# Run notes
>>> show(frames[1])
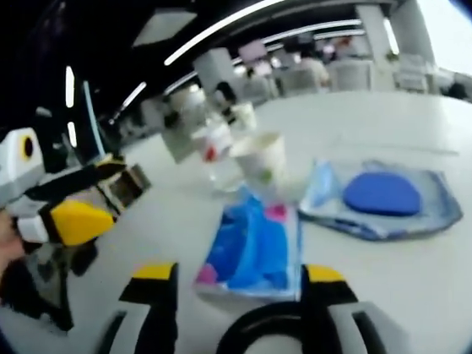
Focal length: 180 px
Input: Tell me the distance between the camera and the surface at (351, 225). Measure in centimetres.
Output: Approximately 15.6 cm.
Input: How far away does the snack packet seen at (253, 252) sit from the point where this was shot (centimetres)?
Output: Approximately 16.1 cm.
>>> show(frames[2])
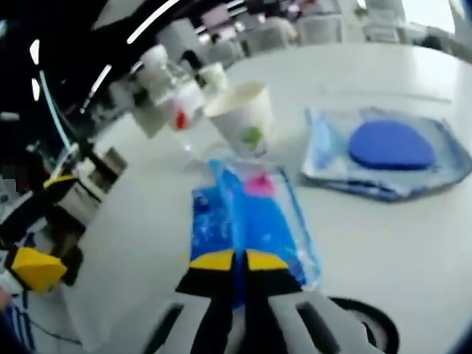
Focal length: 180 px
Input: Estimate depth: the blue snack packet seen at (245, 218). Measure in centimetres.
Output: Approximately 13.0 cm.
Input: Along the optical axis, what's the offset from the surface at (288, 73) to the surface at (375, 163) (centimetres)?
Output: Approximately -27.3 cm.
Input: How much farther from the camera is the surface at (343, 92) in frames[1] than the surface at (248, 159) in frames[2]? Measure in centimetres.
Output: 47.0 cm.
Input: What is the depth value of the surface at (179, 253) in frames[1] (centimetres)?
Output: Approximately 22.3 cm.
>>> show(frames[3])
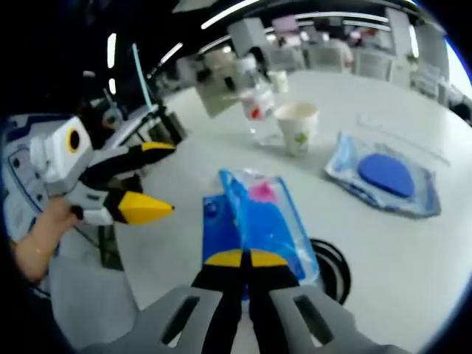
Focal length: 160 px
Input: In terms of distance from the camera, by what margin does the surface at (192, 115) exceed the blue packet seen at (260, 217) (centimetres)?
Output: Approximately 157.9 cm.
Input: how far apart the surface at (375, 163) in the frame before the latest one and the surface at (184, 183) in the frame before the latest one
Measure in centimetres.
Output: Approximately 23.9 cm.
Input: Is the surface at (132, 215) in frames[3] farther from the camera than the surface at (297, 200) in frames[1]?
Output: No.
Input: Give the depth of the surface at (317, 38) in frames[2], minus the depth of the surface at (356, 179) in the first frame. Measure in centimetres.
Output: 81.2 cm.
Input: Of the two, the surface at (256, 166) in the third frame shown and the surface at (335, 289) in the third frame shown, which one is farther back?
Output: The surface at (256, 166) in the third frame shown.
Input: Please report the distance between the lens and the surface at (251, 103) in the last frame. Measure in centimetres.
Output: Approximately 25.0 cm.
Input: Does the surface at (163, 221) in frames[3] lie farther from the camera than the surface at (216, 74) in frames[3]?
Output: No.
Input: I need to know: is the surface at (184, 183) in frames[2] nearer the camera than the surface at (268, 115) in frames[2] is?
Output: No.
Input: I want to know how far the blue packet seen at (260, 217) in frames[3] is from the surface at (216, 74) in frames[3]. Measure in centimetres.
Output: Approximately 566.7 cm.
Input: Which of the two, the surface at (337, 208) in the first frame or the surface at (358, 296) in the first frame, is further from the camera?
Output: The surface at (337, 208) in the first frame.
